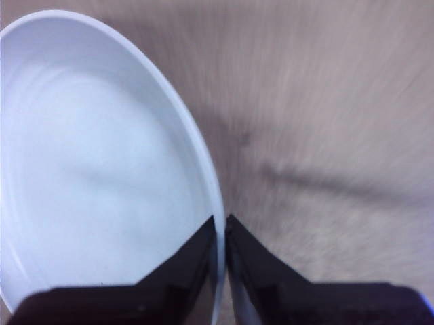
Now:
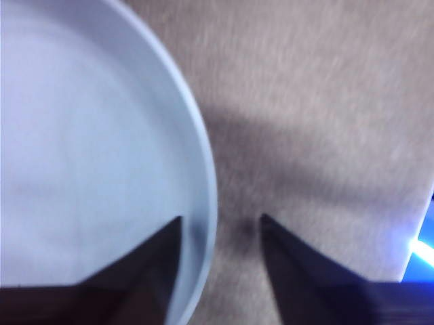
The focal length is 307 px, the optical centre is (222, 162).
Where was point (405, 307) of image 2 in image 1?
on the gripper
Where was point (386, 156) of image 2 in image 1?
out of view
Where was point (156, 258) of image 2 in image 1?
on the gripper
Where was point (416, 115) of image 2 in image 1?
out of view
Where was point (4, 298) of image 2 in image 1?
on the gripper
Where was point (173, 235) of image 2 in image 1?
on the gripper
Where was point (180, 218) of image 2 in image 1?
on the gripper
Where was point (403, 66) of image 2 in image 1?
out of view
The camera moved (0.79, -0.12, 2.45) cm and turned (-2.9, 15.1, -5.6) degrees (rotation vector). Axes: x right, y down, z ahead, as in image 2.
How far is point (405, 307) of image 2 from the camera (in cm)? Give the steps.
In image 1: it moves with the camera, so can't triangulate
Estimated depth ≈ 5.2 cm
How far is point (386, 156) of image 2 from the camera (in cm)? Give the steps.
In image 1: out of view, so can't triangulate
Estimated depth ≈ 13.5 cm
